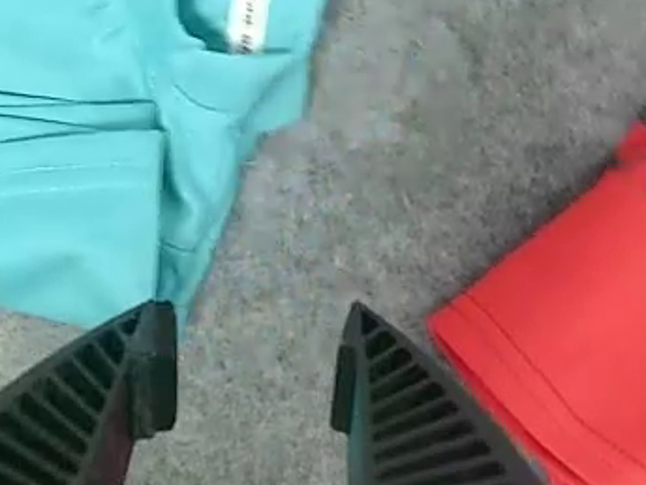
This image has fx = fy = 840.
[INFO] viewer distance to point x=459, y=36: 29.0 cm.
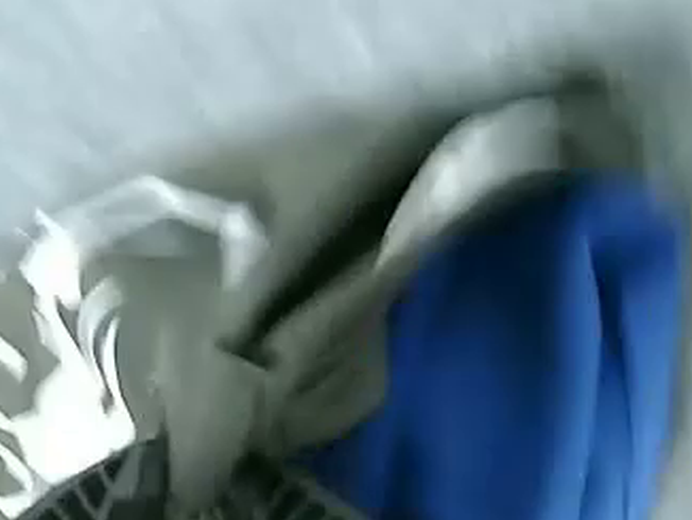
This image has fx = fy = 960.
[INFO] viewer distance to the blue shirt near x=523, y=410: 21.9 cm.
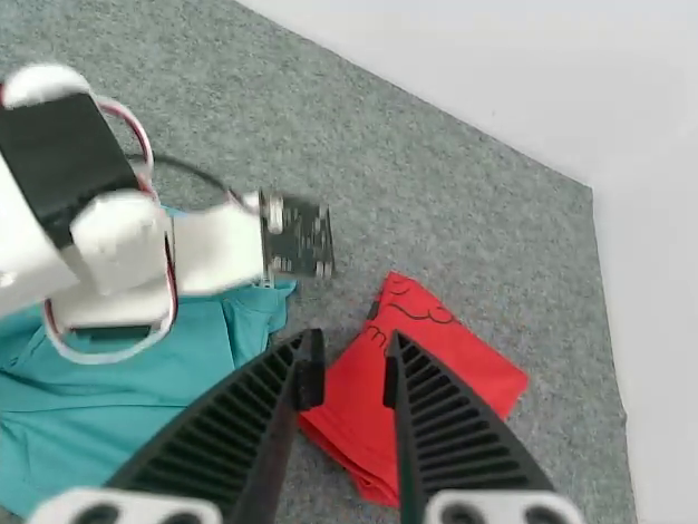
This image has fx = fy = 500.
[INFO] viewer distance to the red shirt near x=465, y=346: 42.6 cm.
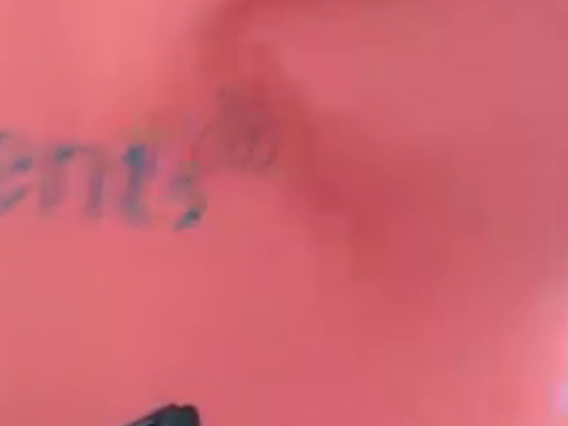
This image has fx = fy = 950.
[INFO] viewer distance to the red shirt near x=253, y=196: 18.1 cm.
